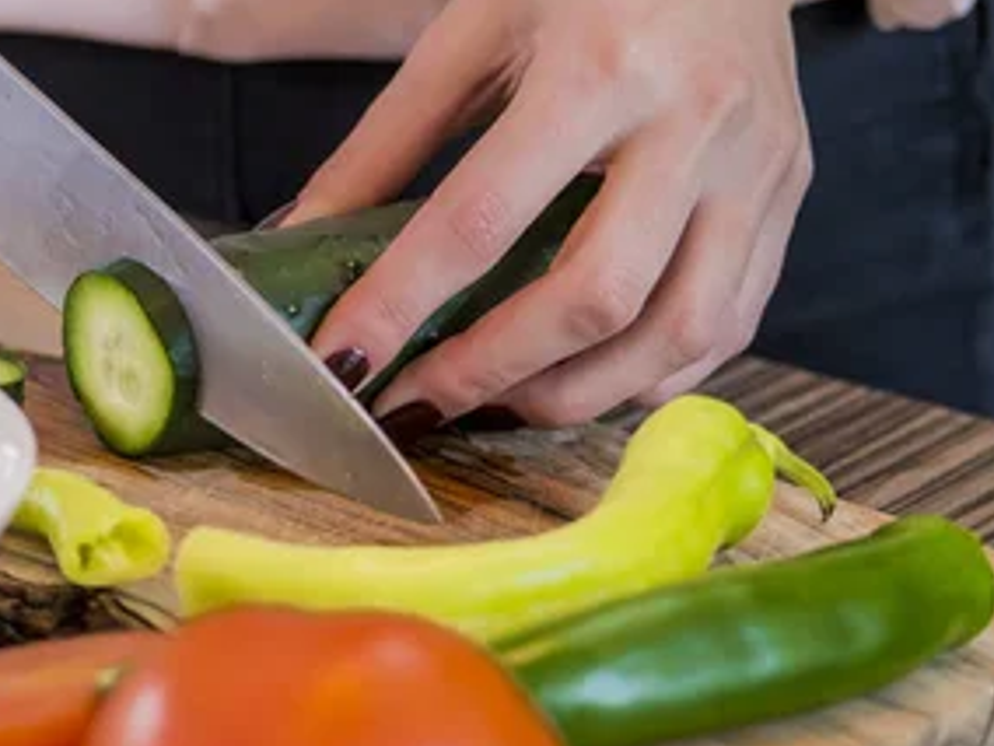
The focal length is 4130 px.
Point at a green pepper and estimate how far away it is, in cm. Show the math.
Pixel: (540, 572)
Opposite edges: (190, 614), (820, 474)
Apparent span = sqrt((820 - 190)**2 + (614 - 474)**2) = 645 px
Actual span ~ 14.5 cm
Depth = focal length * actual span / apparent span = 4130 * 14.5 / 645 = 92.8 cm
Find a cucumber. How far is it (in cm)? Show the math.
Pixel: (295, 281)
Opposite edges: (71, 373), (596, 190)
Apparent span = sqrt((596 - 71)**2 + (373 - 190)**2) = 556 px
Actual span ~ 14.2 cm
Depth = focal length * actual span / apparent span = 4130 * 14.2 / 556 = 105.5 cm
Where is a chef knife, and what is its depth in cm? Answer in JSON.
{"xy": [40, 180], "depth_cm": 107.6}
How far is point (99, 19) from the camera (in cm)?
126.0
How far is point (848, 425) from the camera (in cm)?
112.8
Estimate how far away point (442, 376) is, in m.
1.048
